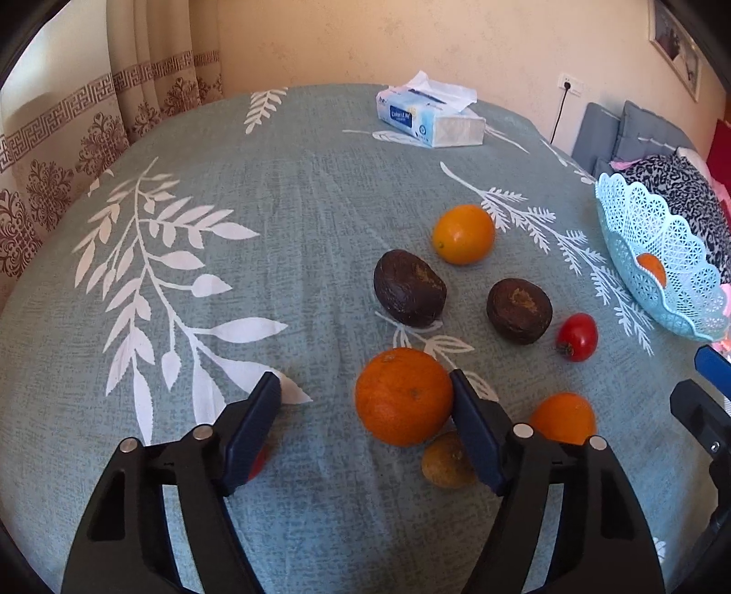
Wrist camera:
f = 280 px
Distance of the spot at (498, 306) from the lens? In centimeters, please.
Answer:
About 13.8 centimeters.
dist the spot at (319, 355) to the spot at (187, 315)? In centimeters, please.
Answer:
Approximately 8.4 centimeters.
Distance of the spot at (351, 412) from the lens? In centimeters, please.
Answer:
Maybe 11.8 centimeters.
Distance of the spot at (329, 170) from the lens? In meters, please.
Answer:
It's roughly 0.238 meters from the lens.
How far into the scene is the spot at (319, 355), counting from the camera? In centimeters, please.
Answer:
Maybe 13.3 centimeters.
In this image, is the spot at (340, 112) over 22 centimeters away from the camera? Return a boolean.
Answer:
true
